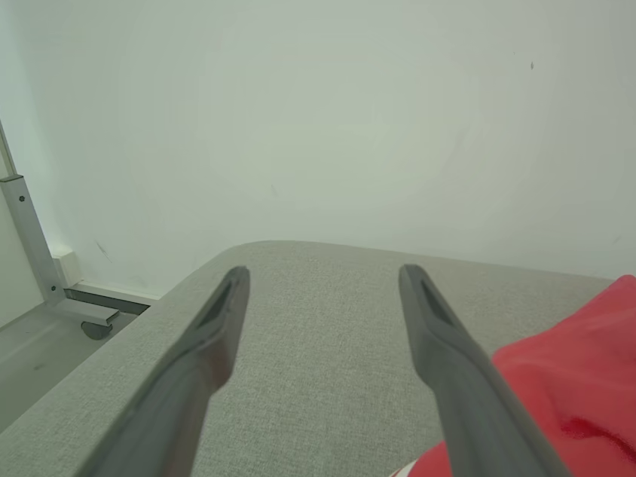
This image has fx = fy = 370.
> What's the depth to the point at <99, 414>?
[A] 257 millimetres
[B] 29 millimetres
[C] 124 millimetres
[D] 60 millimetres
A
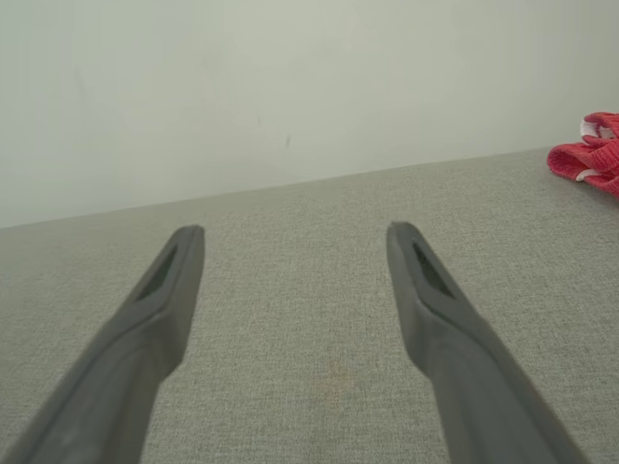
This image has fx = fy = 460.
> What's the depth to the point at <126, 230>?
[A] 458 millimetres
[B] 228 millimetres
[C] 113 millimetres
A
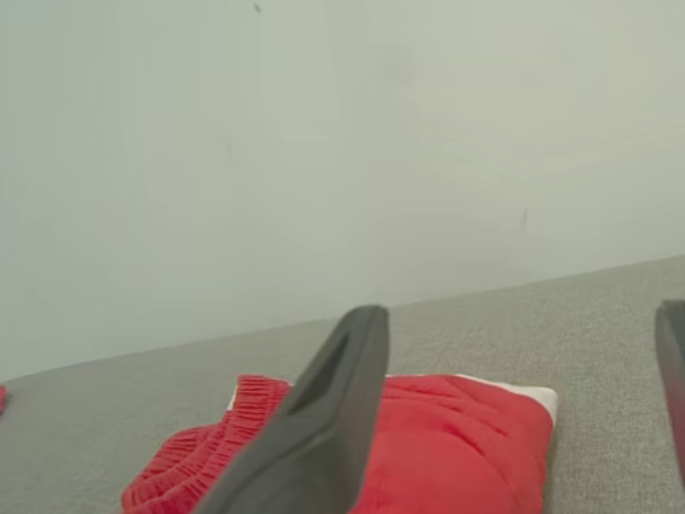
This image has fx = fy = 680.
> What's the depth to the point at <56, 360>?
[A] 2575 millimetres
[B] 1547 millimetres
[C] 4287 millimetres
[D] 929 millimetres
D
